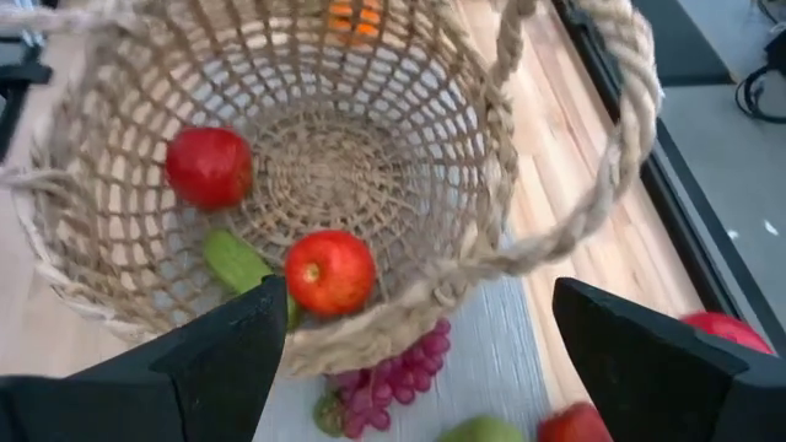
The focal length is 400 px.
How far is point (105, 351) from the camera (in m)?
0.340
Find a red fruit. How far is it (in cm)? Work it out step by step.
Location: (209, 167)
Endpoints: (208, 128), (208, 210)
Apparent size = 210 - 128 = 82 px
Real size ≈ 7.5 cm
Distance from the camera = focal length × real size / apparent size = 400 × 7.5 / 82 = 36.6 cm
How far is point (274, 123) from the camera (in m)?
0.457
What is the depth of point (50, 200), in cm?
21.0
